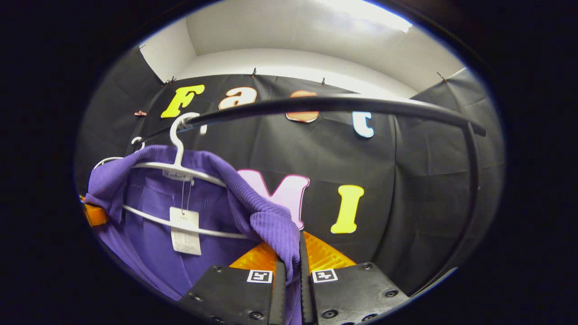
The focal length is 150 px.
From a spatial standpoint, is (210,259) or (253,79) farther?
(253,79)

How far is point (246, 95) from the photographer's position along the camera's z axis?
27.87 inches

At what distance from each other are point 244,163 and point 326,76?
128.9cm

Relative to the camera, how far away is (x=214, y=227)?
157 millimetres

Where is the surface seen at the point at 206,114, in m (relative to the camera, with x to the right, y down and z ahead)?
(-0.098, -0.069, 0.140)

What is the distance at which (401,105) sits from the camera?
0.079 meters

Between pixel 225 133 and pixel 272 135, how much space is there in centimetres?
23.4

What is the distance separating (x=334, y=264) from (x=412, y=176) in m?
0.884

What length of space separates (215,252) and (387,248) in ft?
2.934

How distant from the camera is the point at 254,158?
635 millimetres

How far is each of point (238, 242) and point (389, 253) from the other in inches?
35.74

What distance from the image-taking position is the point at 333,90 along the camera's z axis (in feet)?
2.709

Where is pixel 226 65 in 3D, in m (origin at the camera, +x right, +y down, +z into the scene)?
(-0.731, -1.322, 1.146)

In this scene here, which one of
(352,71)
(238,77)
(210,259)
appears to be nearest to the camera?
(210,259)

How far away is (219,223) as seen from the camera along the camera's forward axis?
0.520 ft

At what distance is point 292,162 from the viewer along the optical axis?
0.652 meters

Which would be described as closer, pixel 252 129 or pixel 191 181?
pixel 191 181

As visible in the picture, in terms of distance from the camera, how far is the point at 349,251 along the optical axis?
22.81 inches

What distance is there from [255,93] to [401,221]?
3.937ft

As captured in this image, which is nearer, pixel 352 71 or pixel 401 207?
pixel 401 207

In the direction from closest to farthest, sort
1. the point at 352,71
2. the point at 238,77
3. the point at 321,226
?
1. the point at 321,226
2. the point at 238,77
3. the point at 352,71

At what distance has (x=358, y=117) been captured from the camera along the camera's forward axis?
0.769m

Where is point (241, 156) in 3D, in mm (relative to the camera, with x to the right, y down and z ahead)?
(-218, -50, 629)
